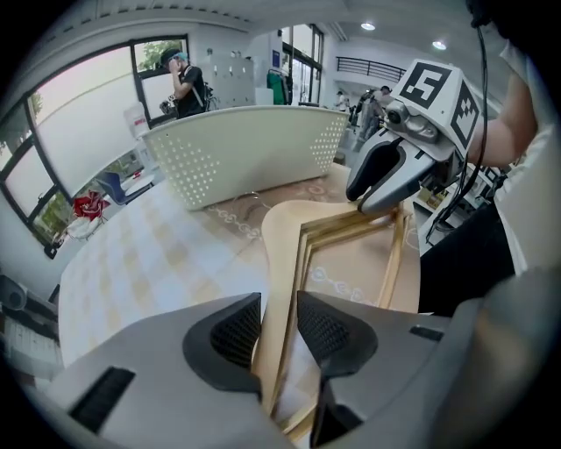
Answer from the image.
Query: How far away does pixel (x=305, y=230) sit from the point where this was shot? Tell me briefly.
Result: I'd say 5.8 inches.
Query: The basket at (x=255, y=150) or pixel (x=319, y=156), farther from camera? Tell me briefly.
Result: My answer is pixel (x=319, y=156).
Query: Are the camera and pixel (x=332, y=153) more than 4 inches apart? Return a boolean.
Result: True
